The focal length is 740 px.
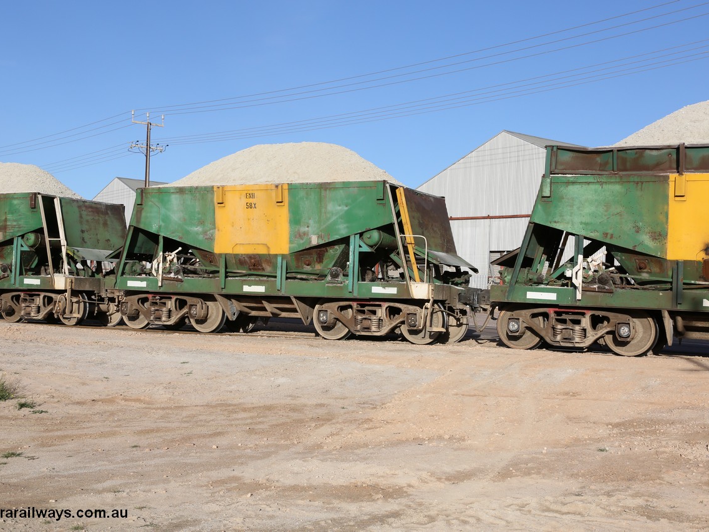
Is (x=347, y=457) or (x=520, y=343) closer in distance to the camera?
(x=347, y=457)

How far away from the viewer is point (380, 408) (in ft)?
28.2

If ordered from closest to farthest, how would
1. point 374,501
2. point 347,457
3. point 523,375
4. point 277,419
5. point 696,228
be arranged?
point 374,501, point 347,457, point 277,419, point 523,375, point 696,228

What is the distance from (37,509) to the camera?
4753mm

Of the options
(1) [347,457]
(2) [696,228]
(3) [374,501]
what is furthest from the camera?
(2) [696,228]

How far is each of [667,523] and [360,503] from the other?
1959mm

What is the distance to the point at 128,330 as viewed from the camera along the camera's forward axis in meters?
16.8

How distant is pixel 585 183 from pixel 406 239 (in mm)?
3526

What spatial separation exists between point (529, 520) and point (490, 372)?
607 centimetres

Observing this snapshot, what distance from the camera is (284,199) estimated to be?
15850 mm

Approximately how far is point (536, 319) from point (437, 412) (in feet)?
20.5

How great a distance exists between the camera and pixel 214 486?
17.9ft

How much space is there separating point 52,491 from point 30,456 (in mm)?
1256

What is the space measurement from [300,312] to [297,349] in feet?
8.70

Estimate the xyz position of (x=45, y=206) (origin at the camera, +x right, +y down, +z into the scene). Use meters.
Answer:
(-7.73, -1.48, 18.53)

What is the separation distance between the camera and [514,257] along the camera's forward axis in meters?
14.6

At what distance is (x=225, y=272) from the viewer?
1639 centimetres

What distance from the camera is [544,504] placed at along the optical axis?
504 cm

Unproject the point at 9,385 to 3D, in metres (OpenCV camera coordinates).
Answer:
(-4.34, 1.50, 9.30)

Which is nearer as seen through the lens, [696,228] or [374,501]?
[374,501]

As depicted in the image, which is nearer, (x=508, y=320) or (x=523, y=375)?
(x=523, y=375)

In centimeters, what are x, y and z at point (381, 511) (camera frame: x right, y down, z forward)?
(18, 162, 492)

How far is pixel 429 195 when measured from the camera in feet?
53.5
